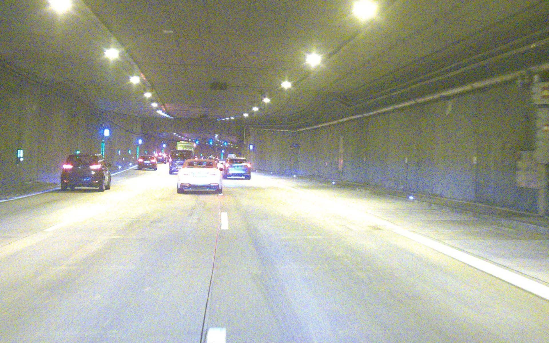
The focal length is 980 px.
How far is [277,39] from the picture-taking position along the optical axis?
29635 millimetres

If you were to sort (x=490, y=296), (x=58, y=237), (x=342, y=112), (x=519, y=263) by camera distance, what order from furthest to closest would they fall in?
(x=342, y=112)
(x=58, y=237)
(x=519, y=263)
(x=490, y=296)

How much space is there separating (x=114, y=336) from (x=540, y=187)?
1726 cm

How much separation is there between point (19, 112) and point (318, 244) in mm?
26577

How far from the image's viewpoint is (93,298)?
10.4m

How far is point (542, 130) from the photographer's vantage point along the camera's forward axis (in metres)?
23.0

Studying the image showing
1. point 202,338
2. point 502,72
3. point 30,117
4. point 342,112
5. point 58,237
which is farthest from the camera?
point 342,112

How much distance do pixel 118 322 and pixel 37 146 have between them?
3738 centimetres

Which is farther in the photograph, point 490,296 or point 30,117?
point 30,117

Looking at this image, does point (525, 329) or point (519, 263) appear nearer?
point (525, 329)

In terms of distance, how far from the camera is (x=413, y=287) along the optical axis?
11.3m

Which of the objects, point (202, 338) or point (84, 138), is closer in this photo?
point (202, 338)

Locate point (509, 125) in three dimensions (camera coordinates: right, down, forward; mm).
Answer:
(6396, -1133, 26433)

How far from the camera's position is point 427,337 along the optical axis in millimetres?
8212

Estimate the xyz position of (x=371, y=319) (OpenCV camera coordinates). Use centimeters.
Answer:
(92, 141, 915)

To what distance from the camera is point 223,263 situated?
540 inches

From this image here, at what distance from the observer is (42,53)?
121 ft

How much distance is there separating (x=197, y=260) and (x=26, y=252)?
288cm

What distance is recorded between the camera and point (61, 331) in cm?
847

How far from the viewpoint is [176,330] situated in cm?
846

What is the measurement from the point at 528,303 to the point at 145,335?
4.11 meters

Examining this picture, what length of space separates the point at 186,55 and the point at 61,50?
449cm

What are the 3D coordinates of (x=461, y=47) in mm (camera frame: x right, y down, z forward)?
(5444, -3464, 28303)
